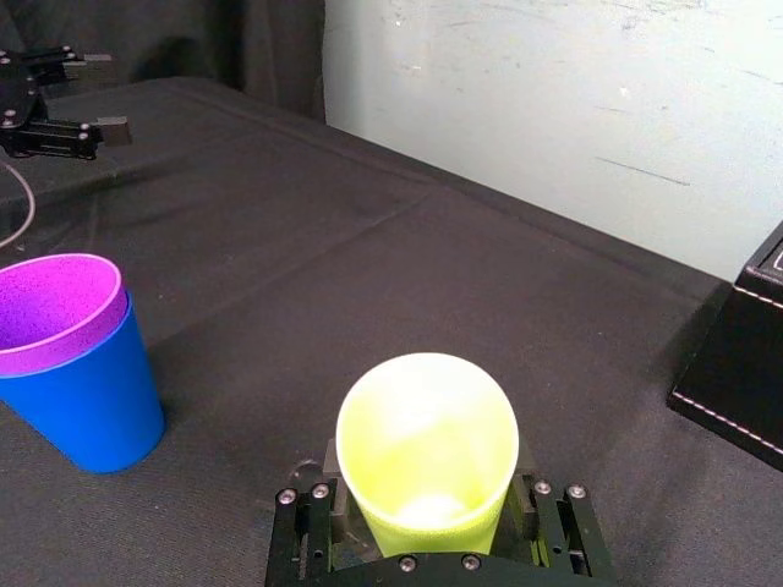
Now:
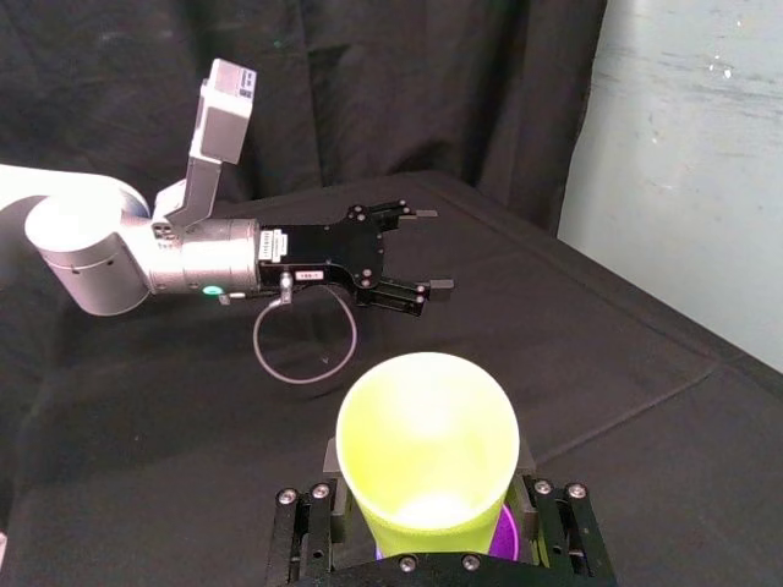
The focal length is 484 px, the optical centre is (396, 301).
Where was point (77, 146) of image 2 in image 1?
out of view
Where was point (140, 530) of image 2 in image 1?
out of view
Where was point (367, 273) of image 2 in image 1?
[10, 113]
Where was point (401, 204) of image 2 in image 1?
[65, 50]
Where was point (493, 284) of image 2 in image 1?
[232, 158]
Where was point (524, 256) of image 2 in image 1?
[269, 133]
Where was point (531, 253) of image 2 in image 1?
[277, 130]
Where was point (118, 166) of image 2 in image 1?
out of view
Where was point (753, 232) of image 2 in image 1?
[486, 96]
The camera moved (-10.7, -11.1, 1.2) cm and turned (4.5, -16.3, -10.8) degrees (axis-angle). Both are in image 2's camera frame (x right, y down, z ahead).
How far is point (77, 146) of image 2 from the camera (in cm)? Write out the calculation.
In image 1: out of view, so can't triangulate
Estimated depth ≈ 68.0 cm
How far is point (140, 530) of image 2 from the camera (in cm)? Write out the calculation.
In image 1: out of view, so can't triangulate
Estimated depth ≈ 31.8 cm
